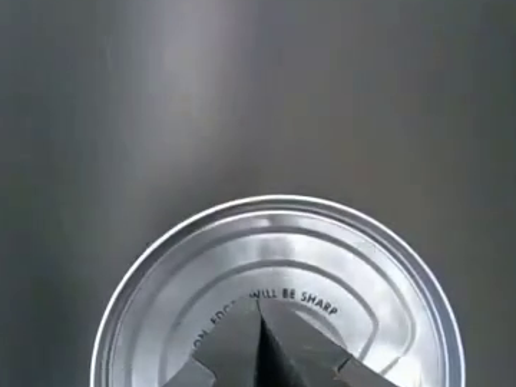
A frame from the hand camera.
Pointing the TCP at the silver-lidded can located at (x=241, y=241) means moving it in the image up.
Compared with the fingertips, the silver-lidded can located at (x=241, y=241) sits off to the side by 4 mm left.
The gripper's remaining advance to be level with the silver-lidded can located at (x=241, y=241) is 27 mm.
